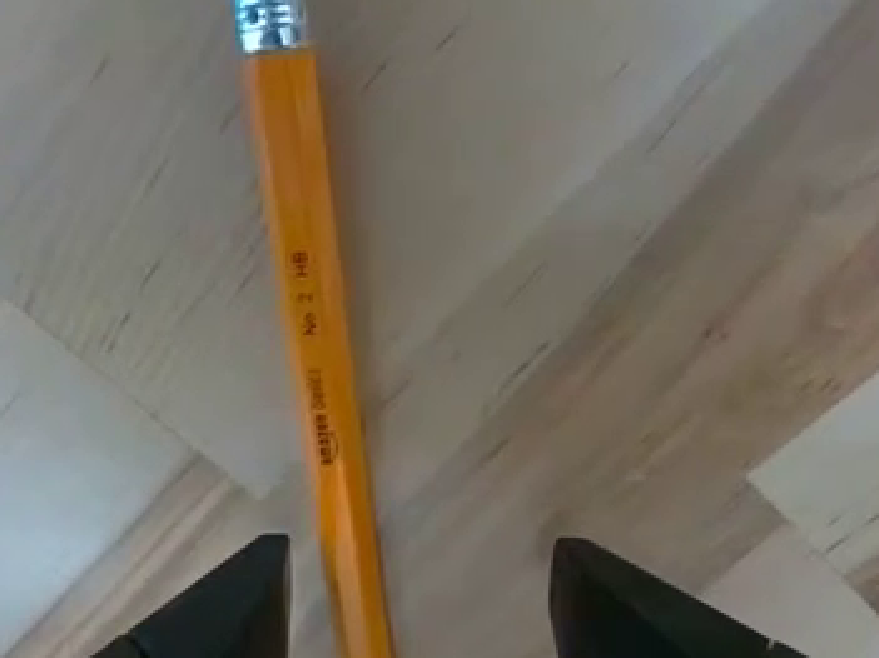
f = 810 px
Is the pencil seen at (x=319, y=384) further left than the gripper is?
yes
